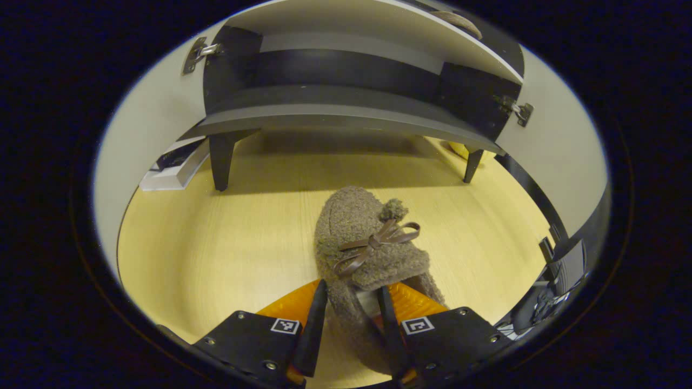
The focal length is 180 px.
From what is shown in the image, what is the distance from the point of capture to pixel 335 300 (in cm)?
9.6

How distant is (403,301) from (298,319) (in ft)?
0.198

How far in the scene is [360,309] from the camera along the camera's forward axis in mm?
89

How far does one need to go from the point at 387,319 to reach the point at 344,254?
5.9 centimetres

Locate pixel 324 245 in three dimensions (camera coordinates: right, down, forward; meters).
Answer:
(-0.017, 0.043, 0.126)

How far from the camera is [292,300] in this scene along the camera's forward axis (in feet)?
0.280

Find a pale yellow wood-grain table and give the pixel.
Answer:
[216, 237]

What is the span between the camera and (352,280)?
0.099 m

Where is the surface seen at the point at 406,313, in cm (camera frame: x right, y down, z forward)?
(3.2, 7.1, 6.7)

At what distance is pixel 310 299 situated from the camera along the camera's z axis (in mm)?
89

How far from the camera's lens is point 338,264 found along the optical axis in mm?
107

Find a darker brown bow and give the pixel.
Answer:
[378,242]

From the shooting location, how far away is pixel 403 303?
3.06 inches

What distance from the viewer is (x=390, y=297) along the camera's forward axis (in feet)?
0.283
